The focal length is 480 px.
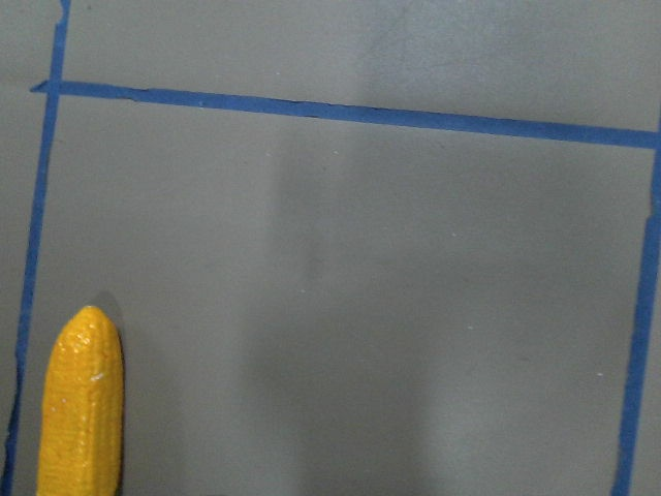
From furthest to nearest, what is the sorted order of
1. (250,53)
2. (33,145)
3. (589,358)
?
(33,145) > (250,53) > (589,358)

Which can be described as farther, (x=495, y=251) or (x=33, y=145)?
(x=33, y=145)

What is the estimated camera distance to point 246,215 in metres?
0.320

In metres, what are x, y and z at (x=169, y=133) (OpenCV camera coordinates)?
(-0.111, -0.077, 0.328)

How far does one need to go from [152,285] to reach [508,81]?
26.9cm

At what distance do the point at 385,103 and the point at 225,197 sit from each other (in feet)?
0.401

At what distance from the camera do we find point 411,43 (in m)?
0.304

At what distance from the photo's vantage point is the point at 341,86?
310 mm

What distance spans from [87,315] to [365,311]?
179 mm

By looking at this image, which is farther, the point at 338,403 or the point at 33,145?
the point at 33,145

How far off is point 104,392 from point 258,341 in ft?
0.335

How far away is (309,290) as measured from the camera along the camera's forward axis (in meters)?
0.313

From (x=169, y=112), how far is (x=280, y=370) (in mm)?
191

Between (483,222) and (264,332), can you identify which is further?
(264,332)

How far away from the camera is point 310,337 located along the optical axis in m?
0.313

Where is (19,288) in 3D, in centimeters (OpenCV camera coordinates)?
(-22.8, 3.1, 34.8)

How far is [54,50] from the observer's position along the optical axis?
1.127 feet

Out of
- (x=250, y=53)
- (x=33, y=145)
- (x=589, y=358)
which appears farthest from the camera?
(x=33, y=145)

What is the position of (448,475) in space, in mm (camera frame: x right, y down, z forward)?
(73, 144, 299)

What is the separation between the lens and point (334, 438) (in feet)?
1.018

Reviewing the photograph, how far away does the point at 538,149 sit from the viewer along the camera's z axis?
0.955 ft

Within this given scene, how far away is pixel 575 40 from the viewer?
0.288 meters

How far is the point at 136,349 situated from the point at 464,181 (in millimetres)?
248
